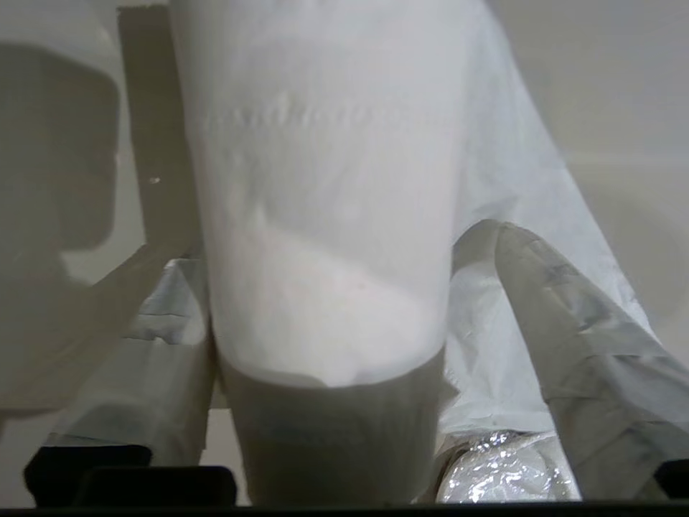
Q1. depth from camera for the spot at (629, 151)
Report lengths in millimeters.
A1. The spot at (629, 151) appears at a camera distance of 325mm.

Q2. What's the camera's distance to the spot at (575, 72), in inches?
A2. The distance between the lens and the spot at (575, 72) is 12.9in.

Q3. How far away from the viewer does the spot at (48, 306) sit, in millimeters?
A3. The camera is separated from the spot at (48, 306) by 297mm.

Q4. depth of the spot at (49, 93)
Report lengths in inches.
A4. The estimated depth of the spot at (49, 93) from the camera is 10.5in.

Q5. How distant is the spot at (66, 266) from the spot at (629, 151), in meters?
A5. The vector from the spot at (629, 151) to the spot at (66, 266) has a length of 0.386m.

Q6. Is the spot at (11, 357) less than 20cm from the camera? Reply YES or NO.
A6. NO

